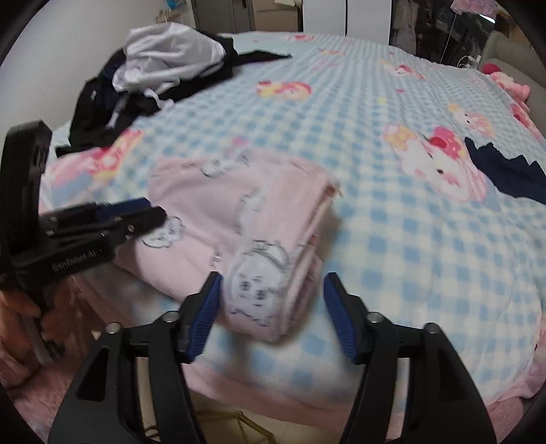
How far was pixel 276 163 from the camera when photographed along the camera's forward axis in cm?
14.0

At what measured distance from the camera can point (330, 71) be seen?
434 millimetres

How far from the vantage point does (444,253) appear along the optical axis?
128 millimetres

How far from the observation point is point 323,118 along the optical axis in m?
0.263

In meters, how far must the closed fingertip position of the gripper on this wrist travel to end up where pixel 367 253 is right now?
0.070

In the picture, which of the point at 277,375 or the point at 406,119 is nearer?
the point at 277,375

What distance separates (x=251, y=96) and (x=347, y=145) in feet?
0.686

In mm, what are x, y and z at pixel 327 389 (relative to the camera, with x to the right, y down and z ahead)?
(35, 103, 98)

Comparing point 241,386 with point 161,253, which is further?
point 161,253

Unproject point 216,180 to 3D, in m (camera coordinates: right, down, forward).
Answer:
(-0.040, -0.032, 0.149)

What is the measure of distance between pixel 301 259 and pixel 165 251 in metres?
0.098

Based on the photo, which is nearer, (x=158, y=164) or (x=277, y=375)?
(x=277, y=375)

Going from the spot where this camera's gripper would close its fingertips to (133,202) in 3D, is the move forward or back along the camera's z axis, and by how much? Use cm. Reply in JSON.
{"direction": "forward", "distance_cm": 2.8}

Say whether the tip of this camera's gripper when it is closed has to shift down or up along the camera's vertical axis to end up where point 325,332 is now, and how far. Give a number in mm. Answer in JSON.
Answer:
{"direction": "down", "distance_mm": 33}

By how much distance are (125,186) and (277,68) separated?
1.616 feet

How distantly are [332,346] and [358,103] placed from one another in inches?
14.19

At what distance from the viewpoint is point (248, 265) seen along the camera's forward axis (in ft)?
0.352

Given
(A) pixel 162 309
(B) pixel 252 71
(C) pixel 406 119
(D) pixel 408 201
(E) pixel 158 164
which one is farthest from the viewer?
(B) pixel 252 71

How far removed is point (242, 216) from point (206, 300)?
0.055 meters

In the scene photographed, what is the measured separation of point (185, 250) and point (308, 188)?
92 mm

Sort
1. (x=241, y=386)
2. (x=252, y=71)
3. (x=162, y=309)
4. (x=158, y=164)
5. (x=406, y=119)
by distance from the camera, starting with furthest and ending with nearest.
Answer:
(x=252, y=71), (x=406, y=119), (x=158, y=164), (x=162, y=309), (x=241, y=386)

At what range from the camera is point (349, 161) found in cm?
20.7

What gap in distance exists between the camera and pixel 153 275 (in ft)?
0.435

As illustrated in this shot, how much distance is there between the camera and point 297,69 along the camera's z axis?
0.450 metres

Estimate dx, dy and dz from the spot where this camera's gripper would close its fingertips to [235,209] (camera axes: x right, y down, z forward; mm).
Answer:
(-23, -45, 0)

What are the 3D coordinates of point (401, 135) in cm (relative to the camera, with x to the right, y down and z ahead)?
(19.0, -12.8, 24.5)

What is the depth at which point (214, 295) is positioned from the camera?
3.87 inches
